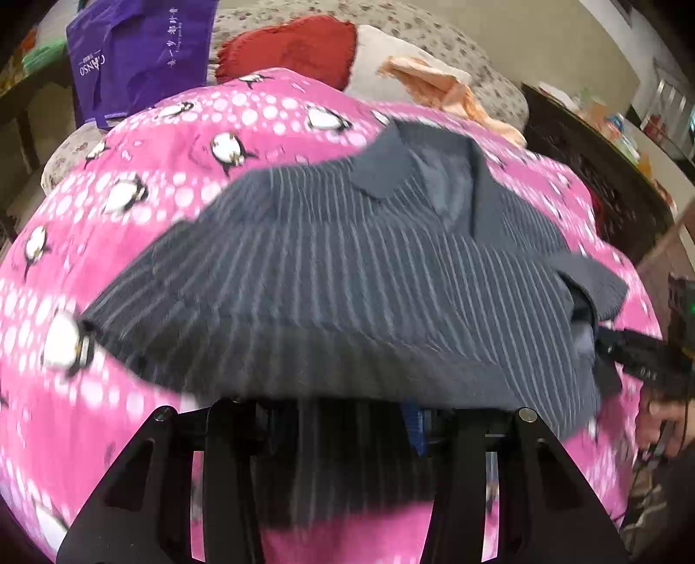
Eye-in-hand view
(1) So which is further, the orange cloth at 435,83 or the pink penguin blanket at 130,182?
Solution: orange cloth
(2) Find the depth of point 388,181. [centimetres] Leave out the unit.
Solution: 22.8
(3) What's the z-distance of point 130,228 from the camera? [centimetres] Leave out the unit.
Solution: 15.6
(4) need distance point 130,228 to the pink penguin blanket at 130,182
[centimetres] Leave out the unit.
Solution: 6.1
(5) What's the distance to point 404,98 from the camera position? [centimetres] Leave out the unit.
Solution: 60.4
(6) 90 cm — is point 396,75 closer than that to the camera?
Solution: yes
